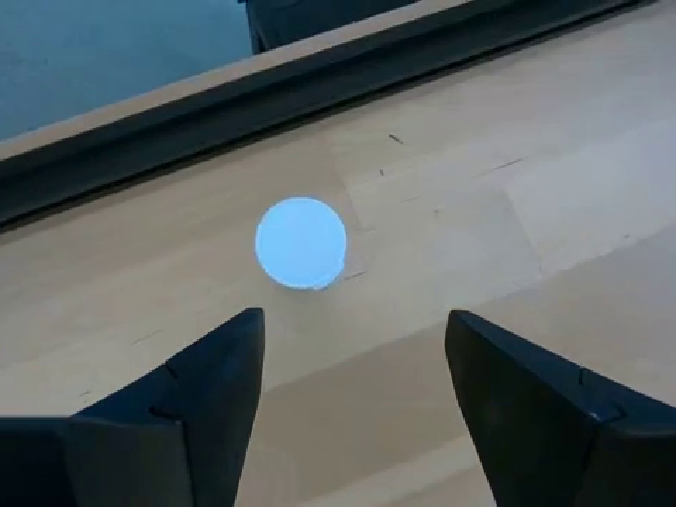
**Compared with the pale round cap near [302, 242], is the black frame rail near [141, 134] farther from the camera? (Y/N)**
Y

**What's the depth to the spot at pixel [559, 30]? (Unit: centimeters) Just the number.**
21.8

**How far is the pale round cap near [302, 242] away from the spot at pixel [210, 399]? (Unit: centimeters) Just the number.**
6.6

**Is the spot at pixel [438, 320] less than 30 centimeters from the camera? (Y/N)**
Y

